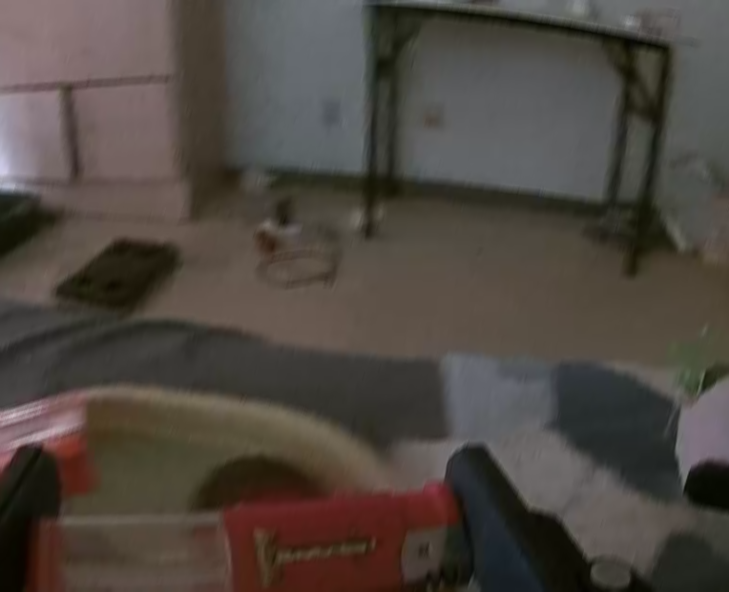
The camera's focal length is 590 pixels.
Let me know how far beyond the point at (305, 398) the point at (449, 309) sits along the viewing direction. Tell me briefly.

My estimate is 3.8 ft.

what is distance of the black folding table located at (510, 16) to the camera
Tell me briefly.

I'd say 5.2 ft.

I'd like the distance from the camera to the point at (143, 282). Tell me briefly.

The point at (143, 282) sits about 4.9 ft away.

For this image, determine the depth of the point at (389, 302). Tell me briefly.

Roughly 5.2 ft from the viewpoint.

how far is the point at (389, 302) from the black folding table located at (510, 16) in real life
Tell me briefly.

Roughly 3.1 ft.

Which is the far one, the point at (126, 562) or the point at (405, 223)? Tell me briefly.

That would be the point at (405, 223).

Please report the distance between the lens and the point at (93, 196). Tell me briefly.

I'd say 6.2 ft.

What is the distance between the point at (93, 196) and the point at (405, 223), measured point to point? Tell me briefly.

Approximately 3.6 ft.

